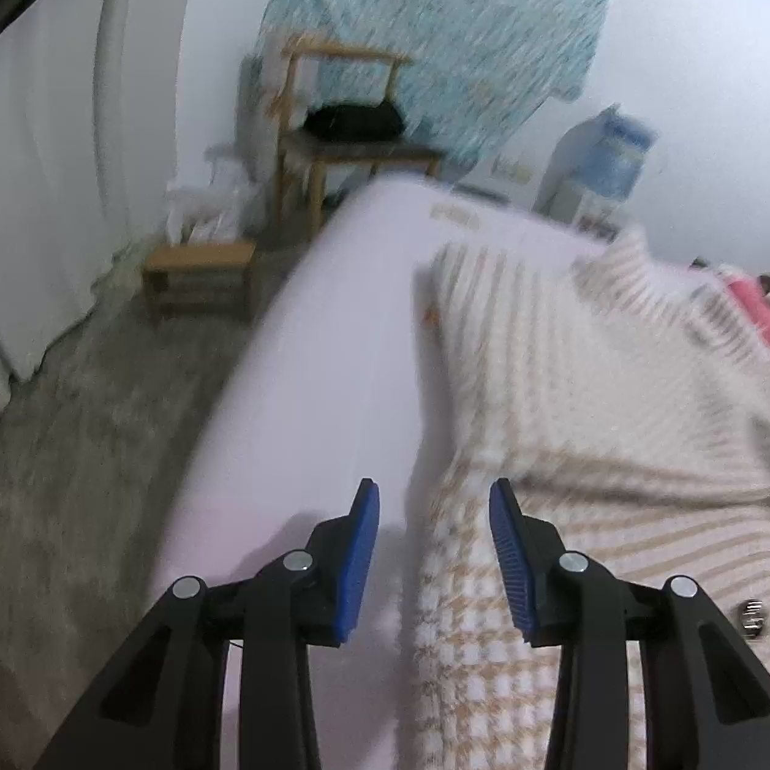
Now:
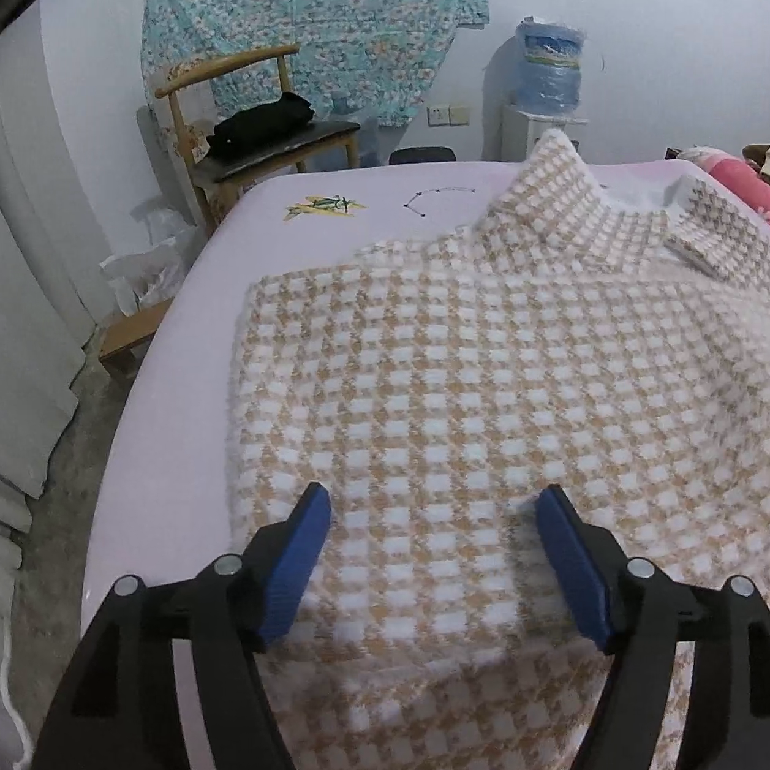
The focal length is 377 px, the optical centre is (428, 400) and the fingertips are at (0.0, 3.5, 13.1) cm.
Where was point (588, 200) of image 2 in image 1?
[644, 281]
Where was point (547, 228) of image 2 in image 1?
[618, 291]
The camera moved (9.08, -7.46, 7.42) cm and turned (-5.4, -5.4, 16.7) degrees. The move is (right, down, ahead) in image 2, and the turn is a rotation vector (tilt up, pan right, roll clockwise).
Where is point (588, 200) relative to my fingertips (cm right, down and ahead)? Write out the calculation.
In image 1: (644, 281)
Lens distortion: too large to triangulate
Estimated depth ~ 22.2 cm
Right of the camera ~ 11.3 cm
Down from the camera ~ -14.1 cm
Offset = (right, down, depth) - fingertips = (11.3, -14.1, 22.2) - (0.0, 3.5, 13.1) = (11.3, -17.6, 9.1) cm
Would the fingertips close on that exact spot? no
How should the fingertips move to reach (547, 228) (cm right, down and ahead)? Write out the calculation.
In image 1: (618, 291)
Lens distortion: too large to triangulate
Estimated depth ~ 20.3 cm
Right of the camera ~ 7.2 cm
Down from the camera ~ -10.4 cm
Offset = (right, down, depth) - fingertips = (7.2, -10.4, 20.3) - (0.0, 3.5, 13.1) = (7.2, -13.9, 7.2) cm
Would the fingertips close on that exact spot? no
